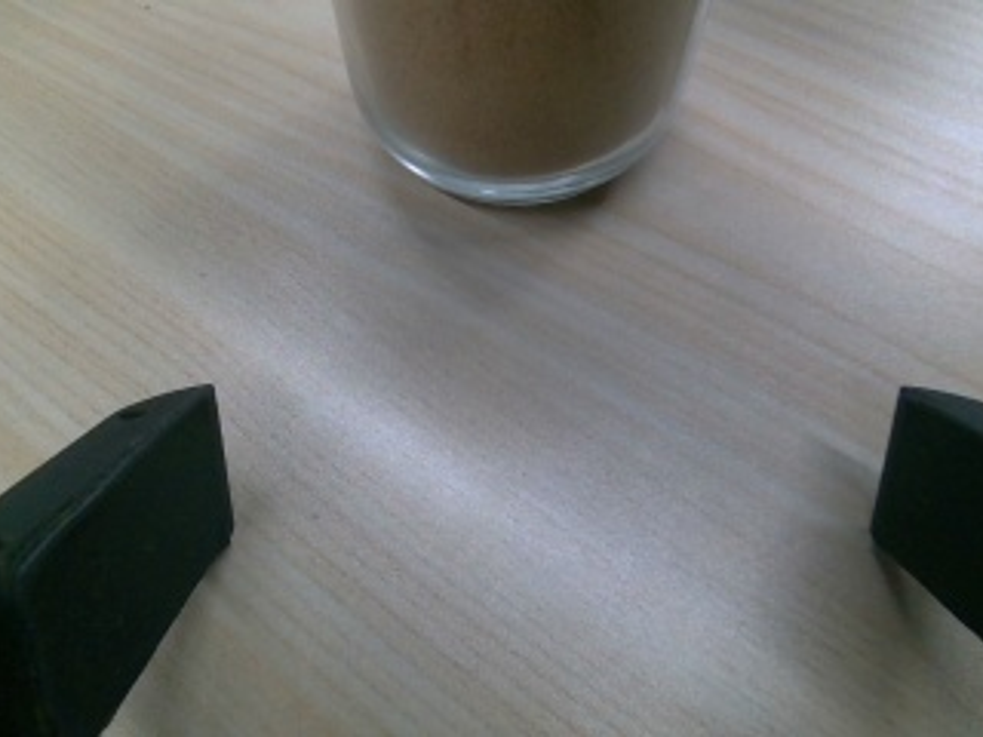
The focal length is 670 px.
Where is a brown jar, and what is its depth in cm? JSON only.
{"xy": [517, 93], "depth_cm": 8.4}
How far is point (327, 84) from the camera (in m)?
0.12
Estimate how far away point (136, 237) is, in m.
0.10
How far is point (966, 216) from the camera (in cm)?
10.8
